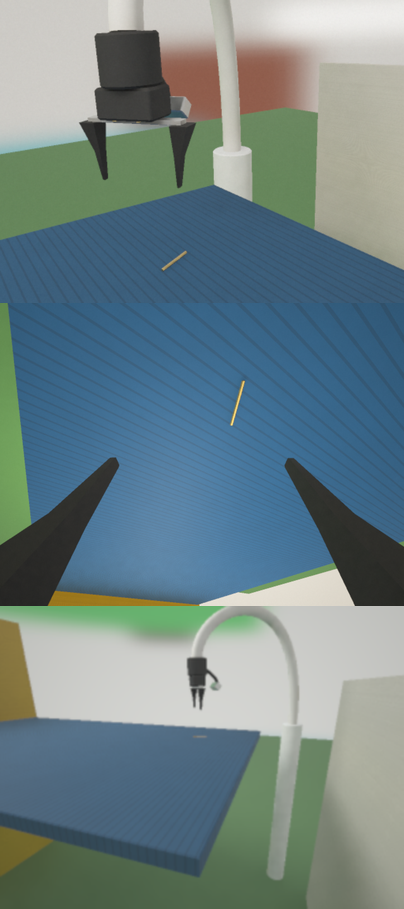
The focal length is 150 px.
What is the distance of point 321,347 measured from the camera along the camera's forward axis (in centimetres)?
14.6

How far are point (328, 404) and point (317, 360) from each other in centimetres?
5.7

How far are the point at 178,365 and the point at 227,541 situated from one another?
0.420 metres

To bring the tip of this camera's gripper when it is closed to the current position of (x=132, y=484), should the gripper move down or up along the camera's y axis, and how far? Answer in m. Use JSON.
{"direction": "down", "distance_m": 0.048}

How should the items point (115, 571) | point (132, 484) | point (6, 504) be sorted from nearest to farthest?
point (132, 484)
point (115, 571)
point (6, 504)

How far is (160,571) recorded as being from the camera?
558 mm

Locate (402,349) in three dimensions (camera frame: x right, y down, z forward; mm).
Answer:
(194, -103, 147)

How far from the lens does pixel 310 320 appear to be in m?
0.134

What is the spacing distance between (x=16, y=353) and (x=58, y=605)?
1073 mm

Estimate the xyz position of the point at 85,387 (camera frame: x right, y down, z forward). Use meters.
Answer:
(-0.127, -0.073, 0.166)

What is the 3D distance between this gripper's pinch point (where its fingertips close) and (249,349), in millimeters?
126

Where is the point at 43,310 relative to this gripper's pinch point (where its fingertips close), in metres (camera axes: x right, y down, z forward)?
(-0.134, -0.126, 0.031)

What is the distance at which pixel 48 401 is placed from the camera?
0.574 ft

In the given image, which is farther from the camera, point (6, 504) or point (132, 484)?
point (6, 504)

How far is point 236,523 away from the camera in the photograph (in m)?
0.350

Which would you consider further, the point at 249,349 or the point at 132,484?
the point at 132,484

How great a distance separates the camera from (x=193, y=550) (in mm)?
441

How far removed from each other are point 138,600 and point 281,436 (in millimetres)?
1152

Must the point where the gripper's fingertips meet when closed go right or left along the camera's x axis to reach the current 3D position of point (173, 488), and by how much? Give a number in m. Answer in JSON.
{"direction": "left", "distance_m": 0.050}

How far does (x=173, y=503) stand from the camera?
0.300m

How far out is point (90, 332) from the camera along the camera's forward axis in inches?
5.41

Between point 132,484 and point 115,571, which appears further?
point 115,571

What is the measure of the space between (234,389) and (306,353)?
74 millimetres

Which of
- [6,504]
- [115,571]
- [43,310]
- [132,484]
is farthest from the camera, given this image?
[6,504]

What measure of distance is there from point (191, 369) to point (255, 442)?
12.3 cm

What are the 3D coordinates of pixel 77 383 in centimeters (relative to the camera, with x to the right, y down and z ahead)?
(-13.4, -7.6, 16.3)

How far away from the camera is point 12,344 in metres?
0.142
